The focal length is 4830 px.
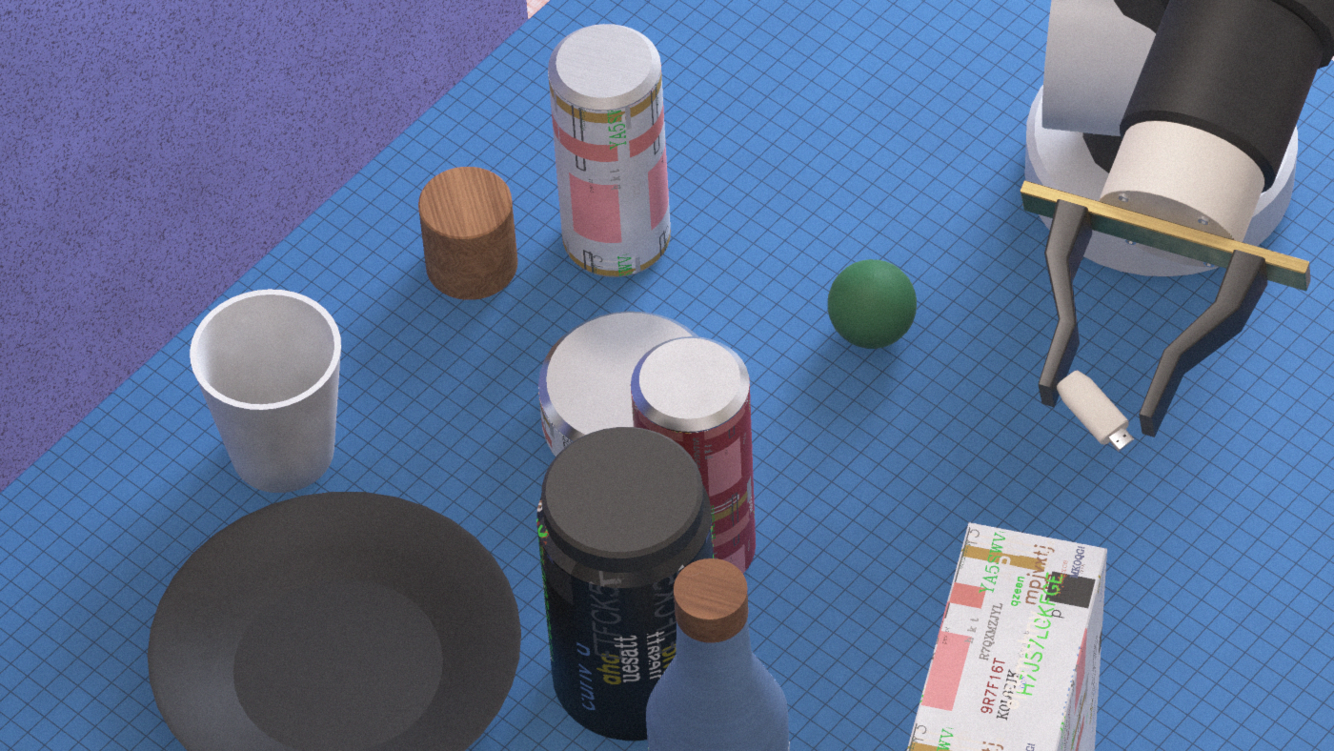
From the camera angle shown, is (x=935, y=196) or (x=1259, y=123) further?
(x=935, y=196)

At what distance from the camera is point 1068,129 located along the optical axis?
229.1 centimetres

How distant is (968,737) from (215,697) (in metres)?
0.43

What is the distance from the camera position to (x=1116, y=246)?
232.6cm

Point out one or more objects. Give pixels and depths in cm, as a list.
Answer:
- jar (616, 569): 208.2 cm
- plate (335, 631): 222.9 cm

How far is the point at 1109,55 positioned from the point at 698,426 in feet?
0.93

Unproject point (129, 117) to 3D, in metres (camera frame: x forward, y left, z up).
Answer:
(2.674, 0.298, 0.143)

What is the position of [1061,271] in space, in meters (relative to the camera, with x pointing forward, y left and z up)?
(1.957, -0.160, 0.042)

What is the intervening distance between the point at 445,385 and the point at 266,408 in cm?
13.1

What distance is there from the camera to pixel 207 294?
284.0cm

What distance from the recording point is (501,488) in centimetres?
228.0

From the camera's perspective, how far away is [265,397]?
2.30 m

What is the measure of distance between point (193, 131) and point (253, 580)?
552mm

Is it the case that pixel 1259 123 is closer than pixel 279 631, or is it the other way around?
pixel 1259 123

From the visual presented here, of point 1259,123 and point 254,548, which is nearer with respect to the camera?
point 1259,123

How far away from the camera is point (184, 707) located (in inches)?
86.26

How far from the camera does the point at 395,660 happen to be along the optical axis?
7.278 ft

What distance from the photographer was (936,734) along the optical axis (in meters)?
1.93
